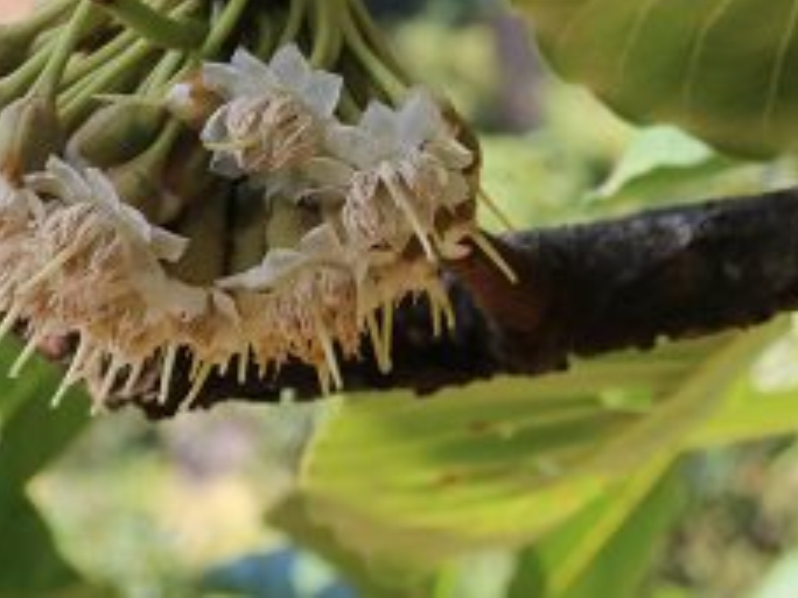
[request] So how far away from us is the open flower at (400, 176) in this picture? In centimetres, please. No need to be exact. Just the number.
[reply] 55
[request] So how far away from us is the bunch of buds at (197, 152) in this picture? In centimetres, please. No need to be exact. Just the number.
[reply] 56
[request] So how far away from us is the green leaf at (502, 449) in this picture? In centimetres, please. No need to be exact. Just the number.
[reply] 80
